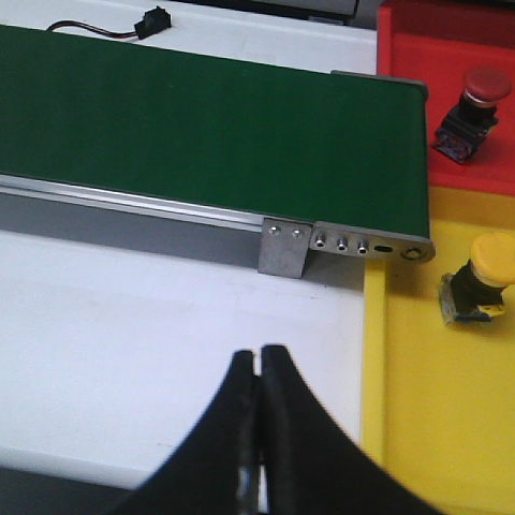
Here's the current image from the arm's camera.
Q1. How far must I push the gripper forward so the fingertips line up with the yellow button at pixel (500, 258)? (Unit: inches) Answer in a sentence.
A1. Depth-wise, along the approach, the yellow button at pixel (500, 258) lies in front of the fingers by 8.2 inches.

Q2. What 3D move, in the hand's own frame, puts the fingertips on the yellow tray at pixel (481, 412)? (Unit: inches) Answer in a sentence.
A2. It's 5.7 inches right, 6.1 inches down and 7.6 inches forward in the gripper's frame.

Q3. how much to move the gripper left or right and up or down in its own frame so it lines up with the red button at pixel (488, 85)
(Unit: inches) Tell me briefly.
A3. Move the gripper 7.0 inches right and 1.6 inches up.

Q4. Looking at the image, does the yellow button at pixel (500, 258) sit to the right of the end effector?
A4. yes

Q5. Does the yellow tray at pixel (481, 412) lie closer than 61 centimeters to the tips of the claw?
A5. yes

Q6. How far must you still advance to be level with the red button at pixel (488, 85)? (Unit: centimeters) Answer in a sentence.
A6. Along the gripper's pointing direction, the red button at pixel (488, 85) lies ahead of the fingertips by 33.8 centimeters.

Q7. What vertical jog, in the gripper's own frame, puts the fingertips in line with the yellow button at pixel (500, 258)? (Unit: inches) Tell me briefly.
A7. The gripper should go 2.1 inches down.

